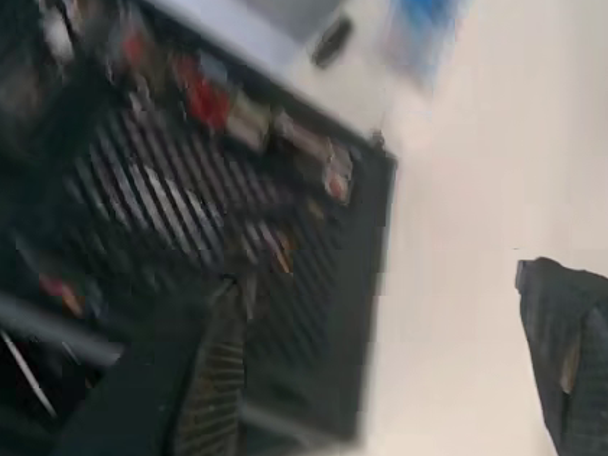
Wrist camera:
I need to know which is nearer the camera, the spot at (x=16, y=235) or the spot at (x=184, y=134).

The spot at (x=16, y=235).

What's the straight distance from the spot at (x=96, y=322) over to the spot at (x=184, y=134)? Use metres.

0.101 metres.

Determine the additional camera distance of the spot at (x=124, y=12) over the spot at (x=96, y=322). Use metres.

0.076 metres.

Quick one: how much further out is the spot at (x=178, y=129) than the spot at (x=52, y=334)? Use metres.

0.067 metres.

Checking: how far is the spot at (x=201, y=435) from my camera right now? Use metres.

0.072 metres.

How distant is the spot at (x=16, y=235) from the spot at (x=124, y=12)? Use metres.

0.135 metres.

